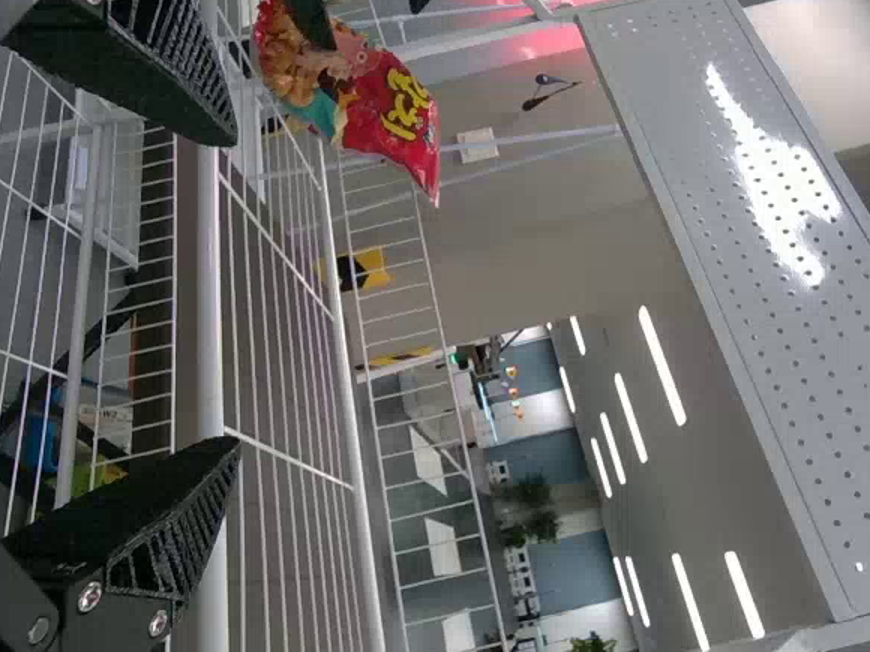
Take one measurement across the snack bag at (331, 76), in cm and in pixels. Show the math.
Real size ≈ 21.1 cm
Endpoints: (255, 22), (438, 153)
Size in the image = √((438 − 255)² + (153 − 22)²) = 225 px
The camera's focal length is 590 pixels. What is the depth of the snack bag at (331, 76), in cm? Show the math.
Distance = focal length × real size / size in the image = 590 × 21.1 / 225 = 55.3 cm
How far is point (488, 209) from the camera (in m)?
1.831
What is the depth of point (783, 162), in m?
0.613
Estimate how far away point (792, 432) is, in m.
0.496
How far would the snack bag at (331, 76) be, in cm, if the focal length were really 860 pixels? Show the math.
Distance = focal length × real size / size in the image = 860 × 21.1 / 225 = 80.6 cm
